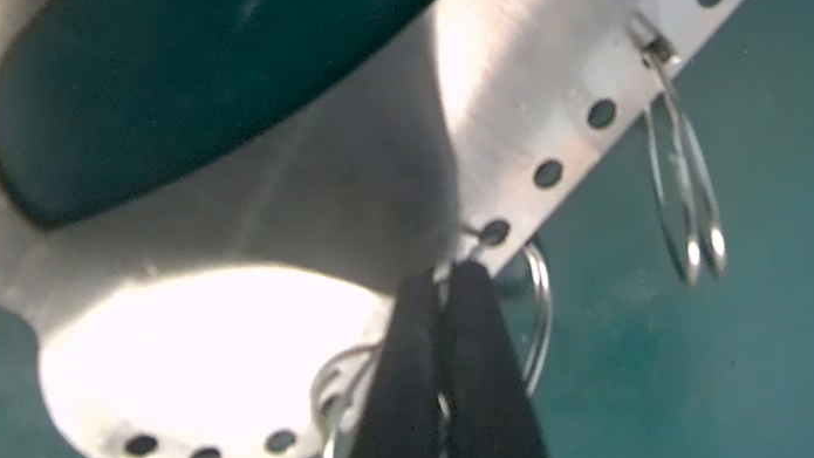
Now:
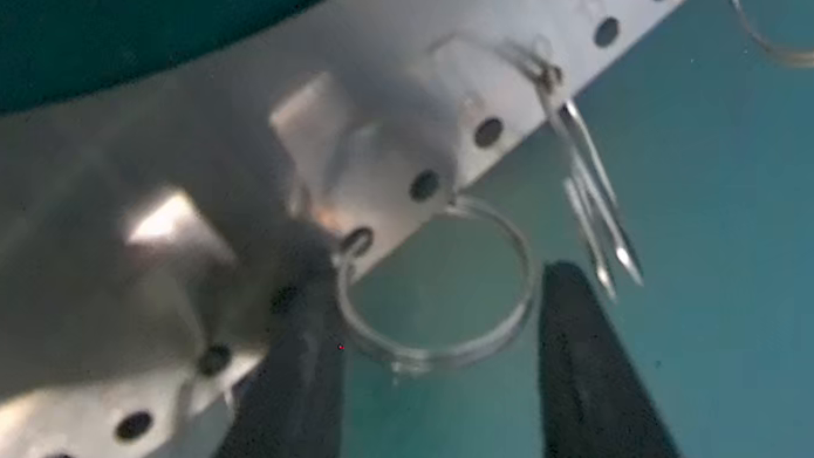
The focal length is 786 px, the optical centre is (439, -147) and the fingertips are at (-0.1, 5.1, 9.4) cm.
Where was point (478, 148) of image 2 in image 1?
[596, 130]
